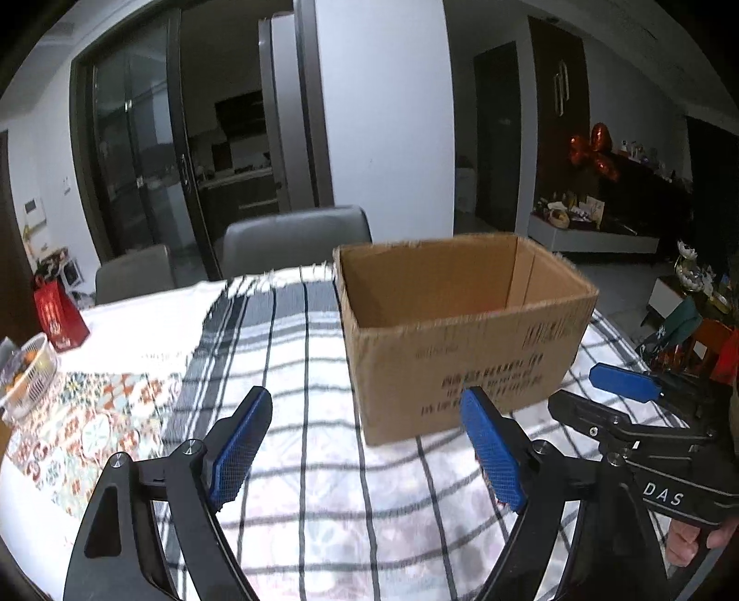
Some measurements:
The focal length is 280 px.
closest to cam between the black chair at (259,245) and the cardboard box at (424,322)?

cardboard box

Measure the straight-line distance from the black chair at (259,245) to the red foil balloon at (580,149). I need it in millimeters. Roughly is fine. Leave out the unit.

2611

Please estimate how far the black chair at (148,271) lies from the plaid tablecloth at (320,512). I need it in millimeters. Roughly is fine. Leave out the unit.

740

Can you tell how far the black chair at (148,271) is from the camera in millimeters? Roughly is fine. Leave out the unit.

601

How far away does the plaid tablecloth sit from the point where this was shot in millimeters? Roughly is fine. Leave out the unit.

209

